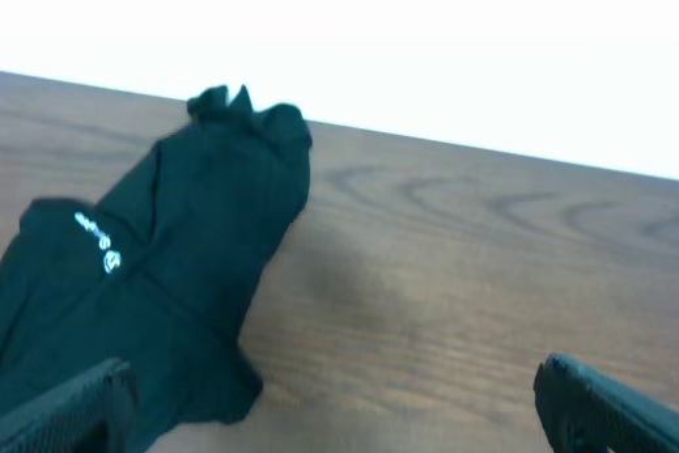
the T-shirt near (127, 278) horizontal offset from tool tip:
left by 0.184 m
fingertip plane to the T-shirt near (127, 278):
0.242 m
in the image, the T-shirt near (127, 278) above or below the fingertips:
above
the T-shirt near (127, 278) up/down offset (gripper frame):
down by 0.130 m
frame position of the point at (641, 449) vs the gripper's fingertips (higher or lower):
lower
